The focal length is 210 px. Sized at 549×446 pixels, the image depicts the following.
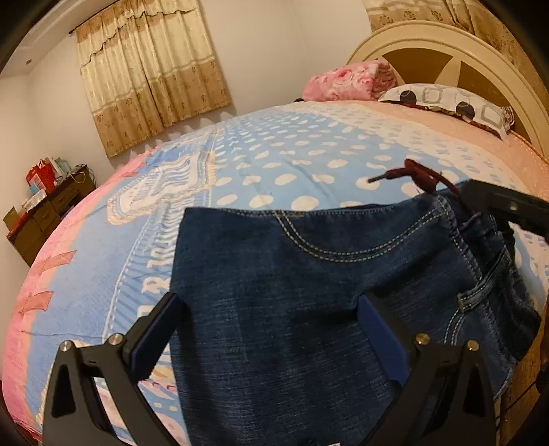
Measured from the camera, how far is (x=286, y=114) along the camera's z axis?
0.84m

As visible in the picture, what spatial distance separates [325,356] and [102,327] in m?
0.21

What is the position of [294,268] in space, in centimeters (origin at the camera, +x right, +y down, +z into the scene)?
(1.5, 1.9, 11.6)

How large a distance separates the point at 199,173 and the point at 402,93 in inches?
33.91

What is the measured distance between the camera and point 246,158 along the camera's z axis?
414 millimetres

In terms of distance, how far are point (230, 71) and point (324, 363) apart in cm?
236.8

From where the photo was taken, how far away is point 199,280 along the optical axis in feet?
0.37

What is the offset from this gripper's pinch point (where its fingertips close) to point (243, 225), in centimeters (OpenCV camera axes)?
(-1.6, -4.0, 0.3)

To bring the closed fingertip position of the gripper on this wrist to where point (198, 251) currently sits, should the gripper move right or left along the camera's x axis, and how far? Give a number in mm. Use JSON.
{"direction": "left", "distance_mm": 42}

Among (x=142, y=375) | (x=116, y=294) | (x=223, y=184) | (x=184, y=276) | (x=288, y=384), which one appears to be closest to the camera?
(x=142, y=375)

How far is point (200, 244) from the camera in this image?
0.13m

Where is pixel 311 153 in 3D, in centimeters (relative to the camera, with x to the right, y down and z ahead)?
(7.7, -14.3, 35.1)

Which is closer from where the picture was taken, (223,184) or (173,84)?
(223,184)

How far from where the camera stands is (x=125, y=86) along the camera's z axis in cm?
136.5

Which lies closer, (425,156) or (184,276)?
(184,276)

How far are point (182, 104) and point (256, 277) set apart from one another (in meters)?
2.23

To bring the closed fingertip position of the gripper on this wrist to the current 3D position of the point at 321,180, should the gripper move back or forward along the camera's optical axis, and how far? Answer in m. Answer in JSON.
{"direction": "forward", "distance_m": 0.136}

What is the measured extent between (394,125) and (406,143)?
0.18 m

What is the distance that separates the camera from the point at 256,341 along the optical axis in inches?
3.66

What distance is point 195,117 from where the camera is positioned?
1857 millimetres

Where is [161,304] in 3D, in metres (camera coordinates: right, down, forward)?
(-0.052, 0.034, 0.089)

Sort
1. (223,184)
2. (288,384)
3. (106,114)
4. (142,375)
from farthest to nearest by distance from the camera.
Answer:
(106,114) → (223,184) → (288,384) → (142,375)

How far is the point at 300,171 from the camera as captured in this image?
0.30 m

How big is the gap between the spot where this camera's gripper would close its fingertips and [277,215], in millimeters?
48

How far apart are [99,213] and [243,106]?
1987mm

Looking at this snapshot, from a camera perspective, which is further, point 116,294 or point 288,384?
point 116,294

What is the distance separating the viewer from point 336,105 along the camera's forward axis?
775 millimetres
